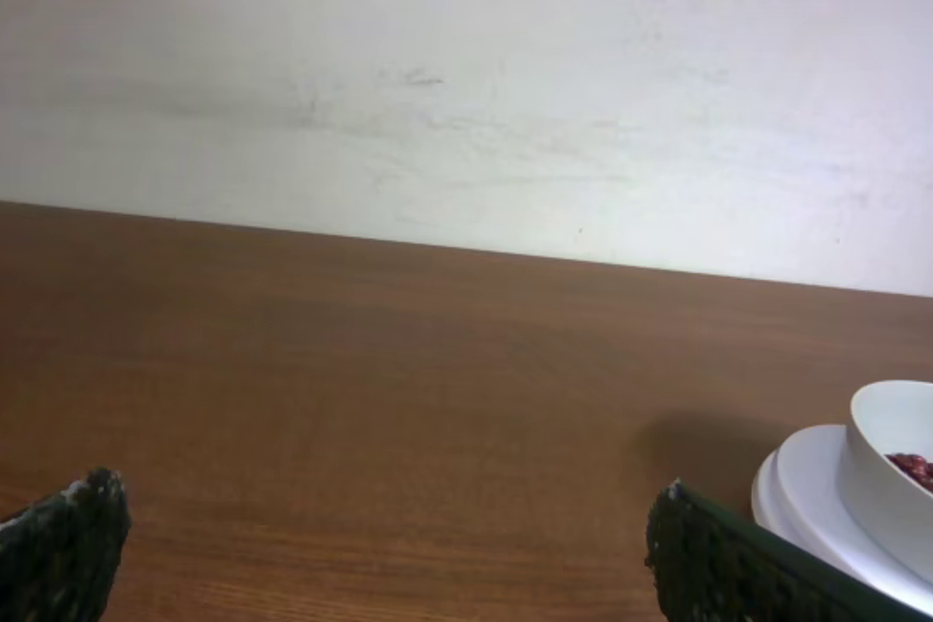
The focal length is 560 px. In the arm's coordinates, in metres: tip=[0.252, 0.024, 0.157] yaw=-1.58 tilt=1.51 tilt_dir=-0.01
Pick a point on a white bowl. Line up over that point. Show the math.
White bowl: at (899, 424)
Spot straight below the gripper: below the picture
Error right in the picture ≈ 0.276 m
Error up in the picture ≈ 0.167 m
Picture right, in the arm's axes = (cos(yaw), sin(yaw)) = (cos(-1.58), sin(-1.58)) = (-0.009, -1.000)
Picture up, in the arm's axes = (-sin(yaw), cos(yaw)) = (1.000, -0.009)
Move = error right × picture right + error up × picture up = 0.276 × (-0.009, -1.000) + 0.167 × (1.000, -0.009) = (0.165, -0.278) m
Goal = tip + move = (0.252, 0.024) + (0.165, -0.278) = (0.417, -0.254) m
Distance to move = √(0.165² + (-0.278)²) = 0.323 m
Already lined up (within 0.02 m)? 0.323 ≥ 0.02, so no
